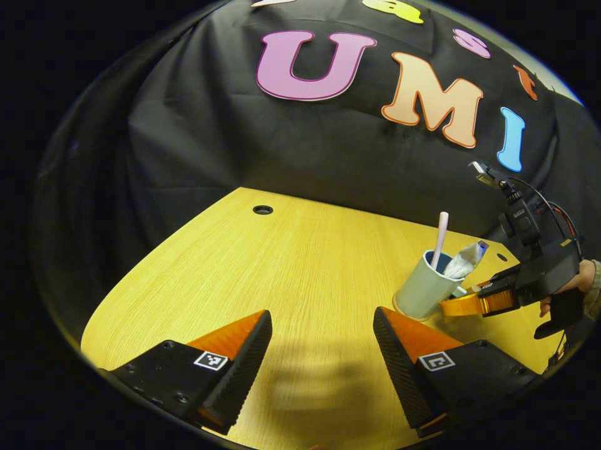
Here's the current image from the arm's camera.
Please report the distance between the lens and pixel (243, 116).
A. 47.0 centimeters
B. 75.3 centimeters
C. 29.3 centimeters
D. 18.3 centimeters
A

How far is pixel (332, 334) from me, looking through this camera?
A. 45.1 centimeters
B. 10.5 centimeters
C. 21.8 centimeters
C

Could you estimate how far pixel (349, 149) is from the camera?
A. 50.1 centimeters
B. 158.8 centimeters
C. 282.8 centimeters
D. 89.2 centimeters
A

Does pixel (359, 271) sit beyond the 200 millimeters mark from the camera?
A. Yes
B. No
A

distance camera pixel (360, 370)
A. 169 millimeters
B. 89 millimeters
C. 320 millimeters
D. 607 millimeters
A

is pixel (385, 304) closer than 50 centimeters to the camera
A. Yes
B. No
A

